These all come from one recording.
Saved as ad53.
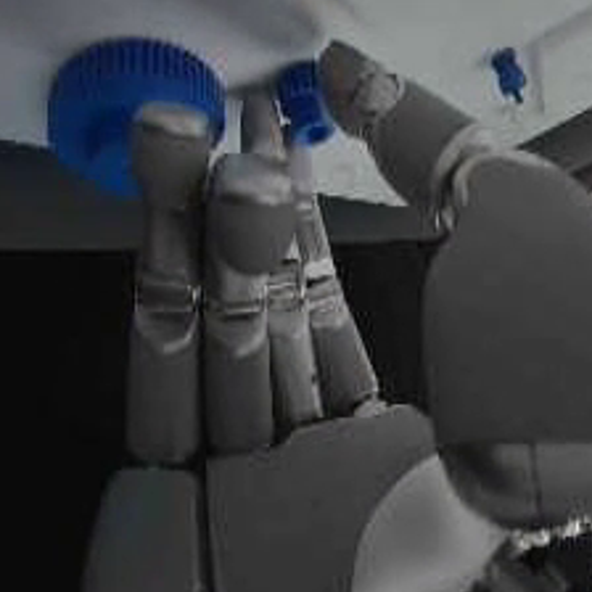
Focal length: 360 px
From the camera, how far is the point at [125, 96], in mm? approx. 92mm
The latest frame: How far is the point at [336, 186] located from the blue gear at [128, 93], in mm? approx. 173mm
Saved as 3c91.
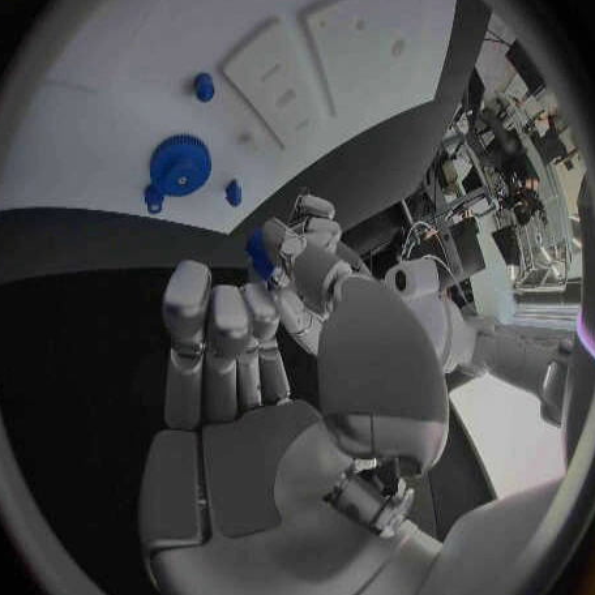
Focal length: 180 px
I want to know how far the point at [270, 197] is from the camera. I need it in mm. approx. 272mm
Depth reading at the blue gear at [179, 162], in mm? approx. 118mm
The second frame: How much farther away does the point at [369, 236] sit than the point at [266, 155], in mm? approx. 1110mm
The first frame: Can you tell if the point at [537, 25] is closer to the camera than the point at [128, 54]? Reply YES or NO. NO
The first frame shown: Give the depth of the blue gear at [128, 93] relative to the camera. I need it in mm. approx. 92mm
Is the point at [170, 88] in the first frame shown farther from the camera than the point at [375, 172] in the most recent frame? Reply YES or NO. NO
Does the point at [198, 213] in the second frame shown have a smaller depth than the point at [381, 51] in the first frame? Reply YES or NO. NO
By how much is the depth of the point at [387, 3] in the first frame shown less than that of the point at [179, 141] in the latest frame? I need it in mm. 22mm
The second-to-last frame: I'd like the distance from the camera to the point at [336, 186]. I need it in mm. approx. 245mm
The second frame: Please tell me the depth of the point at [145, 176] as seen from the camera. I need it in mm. approx. 117mm
